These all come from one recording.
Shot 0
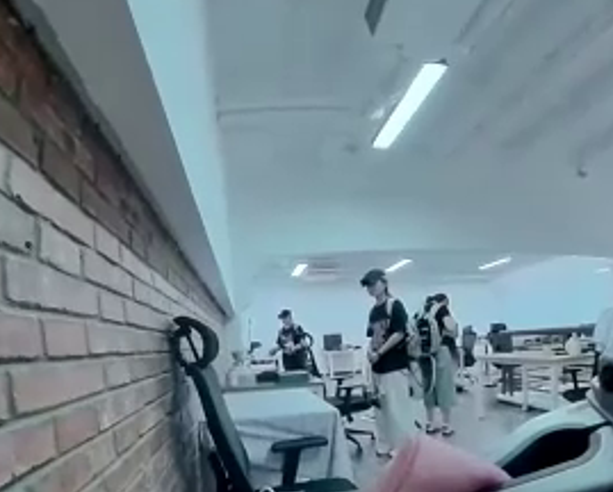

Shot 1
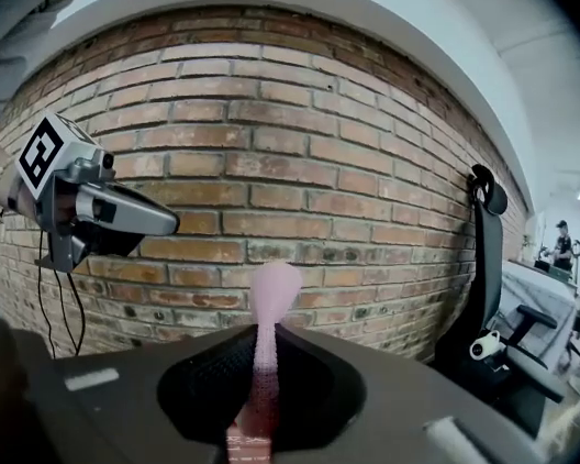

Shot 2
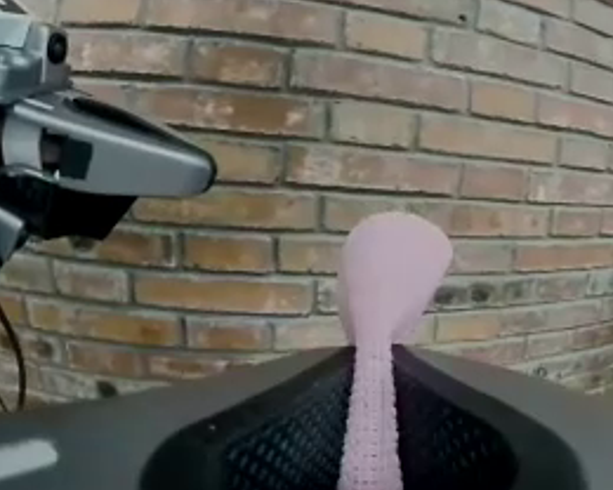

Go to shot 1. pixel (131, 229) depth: 0.119 metres
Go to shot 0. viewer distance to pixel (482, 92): 3.395 metres
